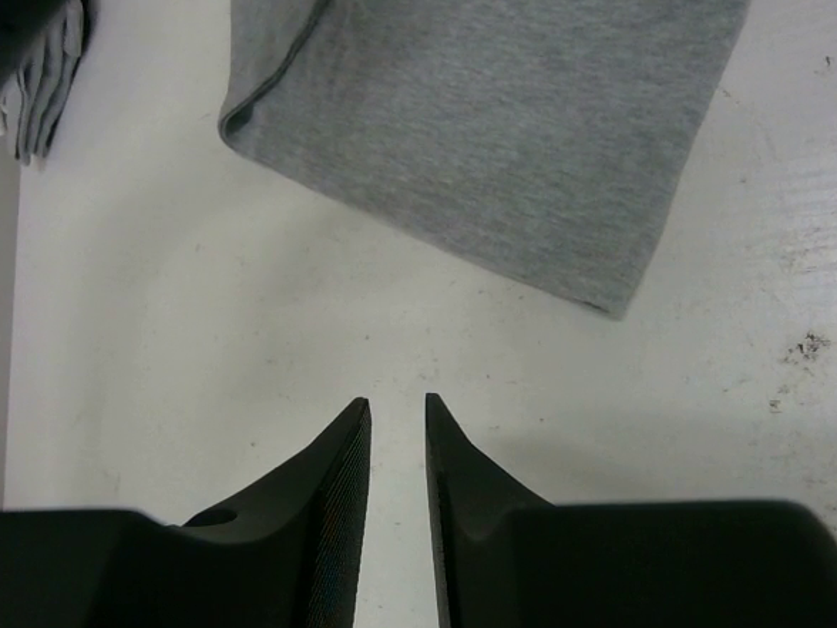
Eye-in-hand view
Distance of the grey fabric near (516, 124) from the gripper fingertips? 12.8 cm
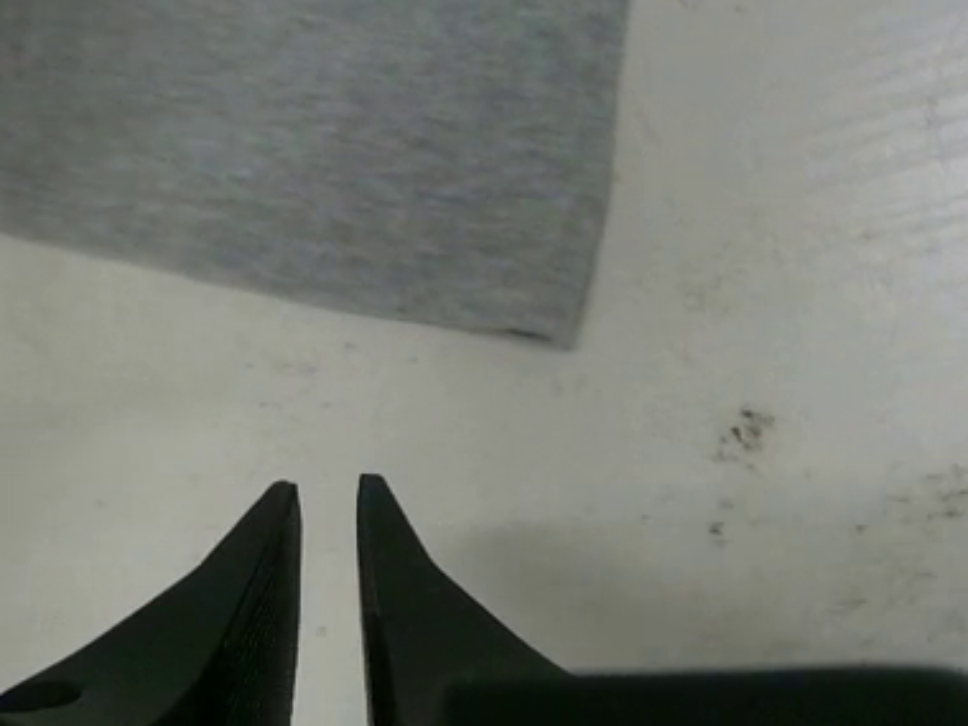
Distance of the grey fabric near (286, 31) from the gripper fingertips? 13.1 cm
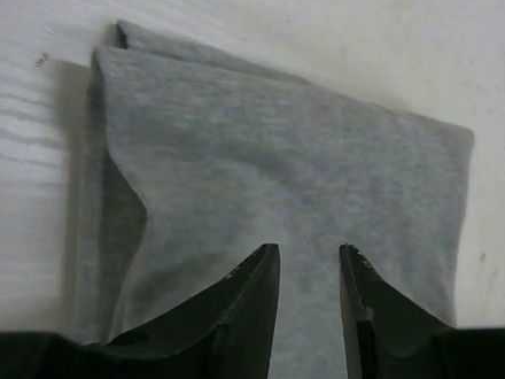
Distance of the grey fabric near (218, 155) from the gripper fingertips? 4.6 cm
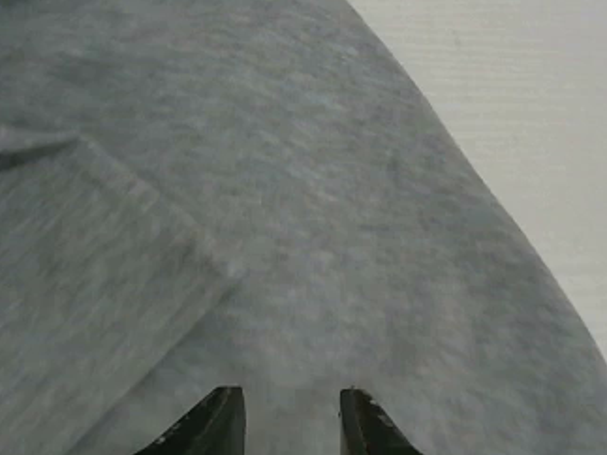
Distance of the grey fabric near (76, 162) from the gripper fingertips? 11.9 cm
